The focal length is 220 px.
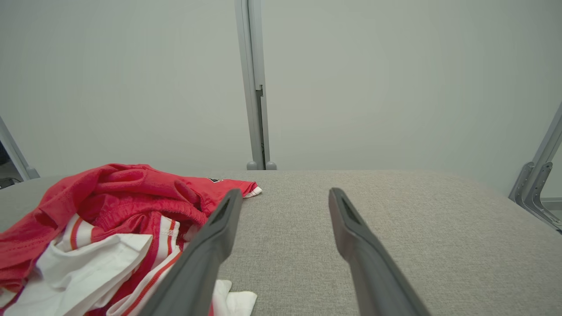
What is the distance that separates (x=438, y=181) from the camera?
406 millimetres

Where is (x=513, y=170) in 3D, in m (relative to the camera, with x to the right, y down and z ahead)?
(0.851, 0.038, 0.747)

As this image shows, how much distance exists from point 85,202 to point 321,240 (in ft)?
0.788

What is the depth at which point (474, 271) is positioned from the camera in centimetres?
21.8

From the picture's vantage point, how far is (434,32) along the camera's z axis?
1.908 feet

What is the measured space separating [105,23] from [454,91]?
1.075 metres

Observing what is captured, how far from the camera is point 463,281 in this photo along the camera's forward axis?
208 mm

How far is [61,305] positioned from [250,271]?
0.146 meters

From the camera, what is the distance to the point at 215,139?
0.765 meters

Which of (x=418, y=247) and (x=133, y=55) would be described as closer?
(x=418, y=247)

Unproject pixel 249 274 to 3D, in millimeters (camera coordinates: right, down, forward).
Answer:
(-30, 116, 219)

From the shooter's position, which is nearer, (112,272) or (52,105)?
(112,272)

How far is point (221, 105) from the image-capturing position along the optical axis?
0.712 meters

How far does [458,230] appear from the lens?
10.85 inches

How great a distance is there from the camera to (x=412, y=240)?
10.23 inches

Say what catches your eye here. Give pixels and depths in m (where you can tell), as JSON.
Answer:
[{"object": "garment", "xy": [109, 219], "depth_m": 0.178}, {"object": "metal bracket", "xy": [536, 184]}]

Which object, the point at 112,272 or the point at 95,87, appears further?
the point at 95,87

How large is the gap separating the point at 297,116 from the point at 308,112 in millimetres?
36
